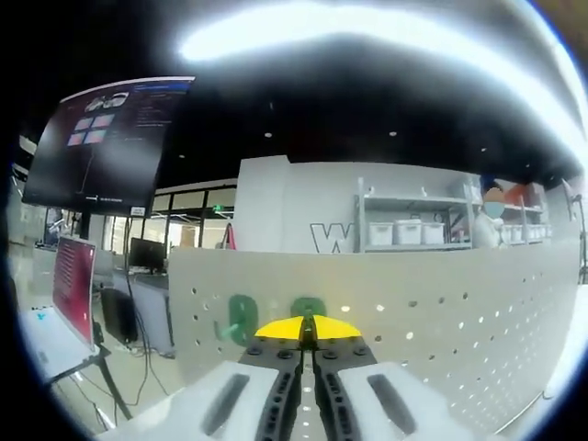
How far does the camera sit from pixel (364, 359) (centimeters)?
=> 6.0cm
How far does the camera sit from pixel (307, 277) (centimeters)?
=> 13.2cm
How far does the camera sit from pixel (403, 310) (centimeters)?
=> 11.8cm
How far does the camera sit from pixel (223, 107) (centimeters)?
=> 188.2cm
